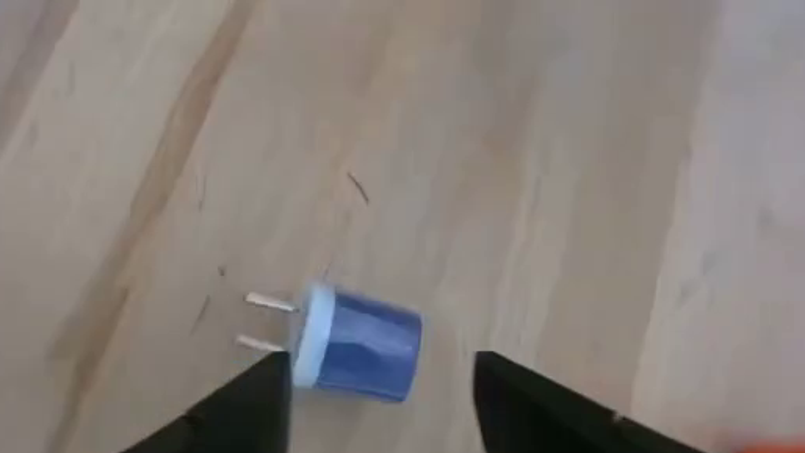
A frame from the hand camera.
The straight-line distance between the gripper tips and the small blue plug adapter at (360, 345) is 0.034 meters.
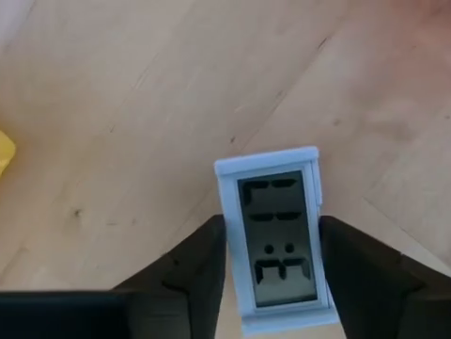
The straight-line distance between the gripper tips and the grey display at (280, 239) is 0.006 meters.
